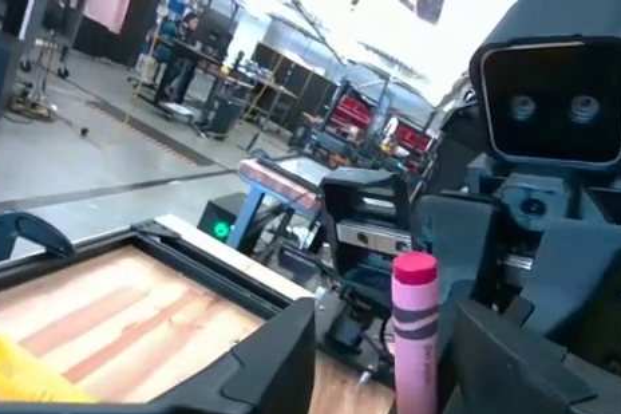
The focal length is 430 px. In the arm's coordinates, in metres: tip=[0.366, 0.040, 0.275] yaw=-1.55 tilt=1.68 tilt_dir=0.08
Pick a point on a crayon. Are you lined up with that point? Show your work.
Crayon: at (415, 335)
Where the gripper would land if it went straight down: below the picture
Offset right in the picture: about 0.000 m
Offset up in the picture: about -0.024 m, after correcting for the viewing angle (in raw pixels, the point is above the landing spot)
Picture right, in the arm's axes = (cos(yaw), sin(yaw)) = (cos(-1.55), sin(-1.55)) = (0.021, -1.000)
Picture up, in the arm's axes = (-sin(yaw), cos(yaw)) = (1.000, 0.021)
Move = offset right * picture right + offset up * picture up = 0.000 * (0.021, -1.000) + (-0.024) * (1.000, 0.021) = (-0.024, -0.001) m
Target = tip + move = (0.366, 0.040) + (-0.024, -0.001) = (0.342, 0.039) m
Distance to move = sqrt((-0.024)^2 + (-0.001)^2) = 0.024 m
Lined up (within 0.02 m)? 0.024 >= 0.02, so no
